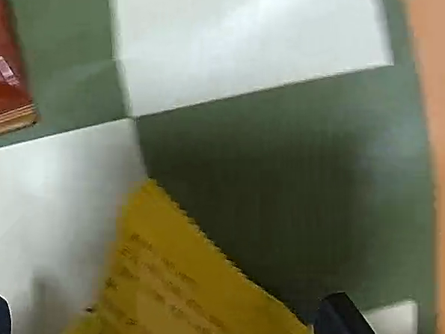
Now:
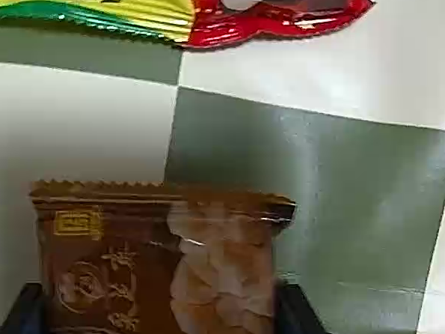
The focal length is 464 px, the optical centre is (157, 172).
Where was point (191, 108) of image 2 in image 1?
out of view
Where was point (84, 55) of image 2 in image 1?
out of view
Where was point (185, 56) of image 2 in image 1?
out of view
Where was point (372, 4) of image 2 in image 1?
out of view
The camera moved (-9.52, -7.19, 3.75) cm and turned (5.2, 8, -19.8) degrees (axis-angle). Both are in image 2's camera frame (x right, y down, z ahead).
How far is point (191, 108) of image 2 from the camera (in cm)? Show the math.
Match in image 1: out of view, so can't triangulate
Estimated depth ≈ 12.4 cm
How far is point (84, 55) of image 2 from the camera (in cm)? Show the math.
Match in image 1: out of view, so can't triangulate
Estimated depth ≈ 12.9 cm
